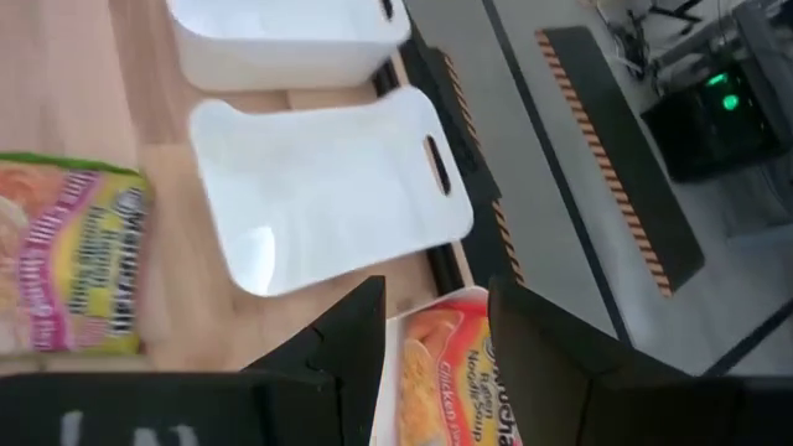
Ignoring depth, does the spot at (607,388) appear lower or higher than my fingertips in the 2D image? lower
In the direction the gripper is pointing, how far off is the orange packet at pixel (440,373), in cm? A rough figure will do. 16
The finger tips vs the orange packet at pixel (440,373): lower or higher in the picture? higher
